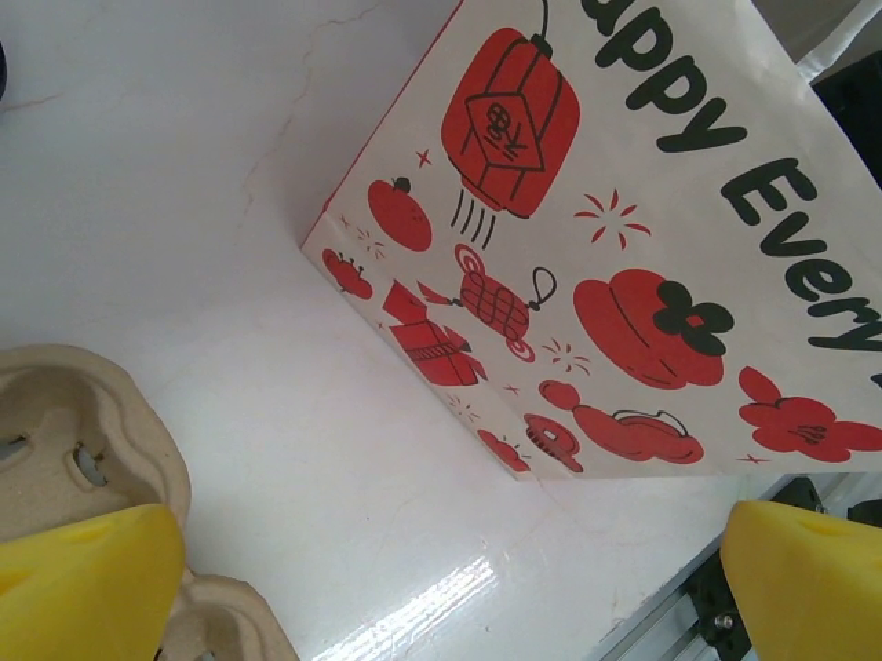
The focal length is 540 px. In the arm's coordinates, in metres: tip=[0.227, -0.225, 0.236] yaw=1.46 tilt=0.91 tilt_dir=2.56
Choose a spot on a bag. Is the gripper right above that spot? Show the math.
Bag: at (620, 236)
Spot straight below the gripper: (235, 520)
Gap right in the picture: about 0.073 m
Gap up in the picture: about 0.085 m
Picture right, in the arm's axes = (cos(yaw), sin(yaw)) = (cos(1.46), sin(1.46)) = (0.111, 0.994)
Picture up, in the arm's axes = (-sin(yaw), cos(yaw)) = (-0.994, 0.111)
Move = gap right * picture right + gap up * picture up = 0.073 * (0.111, 0.994) + 0.085 * (-0.994, 0.111) = (-0.076, 0.082) m
Goal = tip + move = (0.227, -0.225) + (-0.076, 0.082) = (0.151, -0.143) m
Distance to move = sqrt((-0.076)^2 + 0.082^2) = 0.112 m
Lined up (within 0.02 m)? 0.112 >= 0.02, so no
